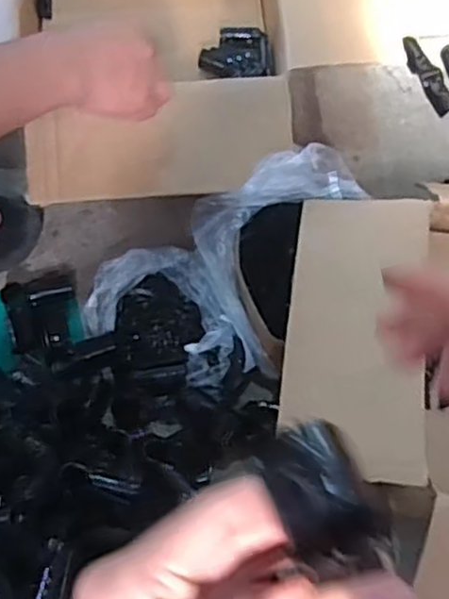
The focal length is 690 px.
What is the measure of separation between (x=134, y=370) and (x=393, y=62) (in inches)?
22.88

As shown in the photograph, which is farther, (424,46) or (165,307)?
(424,46)

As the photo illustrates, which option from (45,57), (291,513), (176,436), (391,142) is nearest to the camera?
(291,513)

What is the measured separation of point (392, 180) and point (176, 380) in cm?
37.9

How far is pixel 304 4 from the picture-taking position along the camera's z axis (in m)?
0.843

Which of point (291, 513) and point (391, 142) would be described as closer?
point (291, 513)

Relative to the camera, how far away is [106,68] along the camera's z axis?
61.7cm

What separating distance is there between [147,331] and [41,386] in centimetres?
13.7

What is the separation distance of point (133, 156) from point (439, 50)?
0.497 metres

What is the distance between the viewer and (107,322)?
804 mm

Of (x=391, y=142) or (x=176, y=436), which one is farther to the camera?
(x=391, y=142)

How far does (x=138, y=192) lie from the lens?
78.6 cm

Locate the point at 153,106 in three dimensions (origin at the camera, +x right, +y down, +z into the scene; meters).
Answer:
(-0.070, -0.188, 0.674)

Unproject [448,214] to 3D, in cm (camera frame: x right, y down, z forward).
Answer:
(24.6, -9.3, 77.7)

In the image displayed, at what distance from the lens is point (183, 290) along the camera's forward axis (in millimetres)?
811

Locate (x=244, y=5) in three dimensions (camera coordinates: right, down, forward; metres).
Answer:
(0.027, -0.411, 0.977)

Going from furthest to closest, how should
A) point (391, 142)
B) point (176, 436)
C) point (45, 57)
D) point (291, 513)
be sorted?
point (391, 142)
point (176, 436)
point (45, 57)
point (291, 513)

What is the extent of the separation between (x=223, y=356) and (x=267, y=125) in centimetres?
26.6

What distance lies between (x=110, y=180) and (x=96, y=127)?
6.1 centimetres

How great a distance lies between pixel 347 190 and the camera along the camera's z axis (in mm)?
789

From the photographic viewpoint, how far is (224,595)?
0.260m

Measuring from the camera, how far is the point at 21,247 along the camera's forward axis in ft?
2.801

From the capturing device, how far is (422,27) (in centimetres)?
100.9
